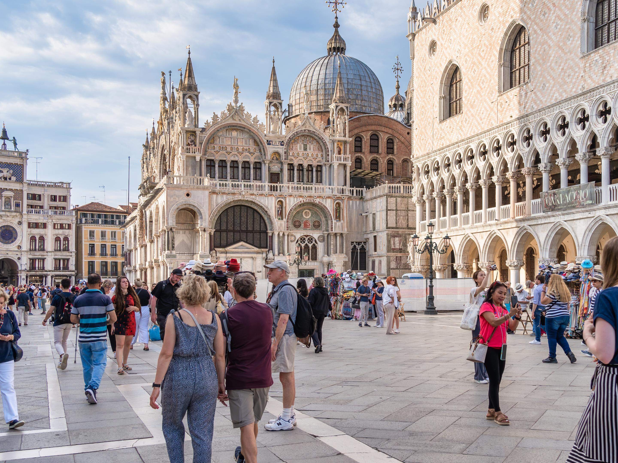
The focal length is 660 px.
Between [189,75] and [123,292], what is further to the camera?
[189,75]

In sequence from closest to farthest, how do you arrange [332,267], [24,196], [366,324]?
1. [366,324]
2. [332,267]
3. [24,196]

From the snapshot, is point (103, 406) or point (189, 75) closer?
point (103, 406)

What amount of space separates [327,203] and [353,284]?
767 inches

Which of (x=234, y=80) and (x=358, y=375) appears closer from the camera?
(x=358, y=375)

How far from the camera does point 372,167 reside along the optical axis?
1952 inches

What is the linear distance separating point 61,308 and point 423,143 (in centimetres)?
2691

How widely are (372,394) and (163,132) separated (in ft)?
158

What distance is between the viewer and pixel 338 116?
45.7 meters

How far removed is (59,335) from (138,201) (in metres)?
47.3

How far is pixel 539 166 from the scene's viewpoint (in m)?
26.1

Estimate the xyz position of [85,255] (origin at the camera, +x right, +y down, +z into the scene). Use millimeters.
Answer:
(-26260, 2841, 79690)

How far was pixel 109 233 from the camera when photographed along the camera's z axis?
8108cm

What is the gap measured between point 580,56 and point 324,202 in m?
22.5

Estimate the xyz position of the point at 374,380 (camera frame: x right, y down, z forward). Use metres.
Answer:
(0.93, 2.11, 9.38)

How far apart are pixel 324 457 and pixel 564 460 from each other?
197cm

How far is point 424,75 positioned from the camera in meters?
35.3

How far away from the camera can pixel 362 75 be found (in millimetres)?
52983

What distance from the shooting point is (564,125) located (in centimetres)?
2478

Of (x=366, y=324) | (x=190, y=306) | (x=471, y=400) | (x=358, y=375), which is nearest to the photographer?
(x=190, y=306)

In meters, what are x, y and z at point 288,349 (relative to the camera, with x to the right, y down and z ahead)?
(-0.21, 1.21, 6.82)

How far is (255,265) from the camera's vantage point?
42610 mm

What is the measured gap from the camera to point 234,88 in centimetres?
4384
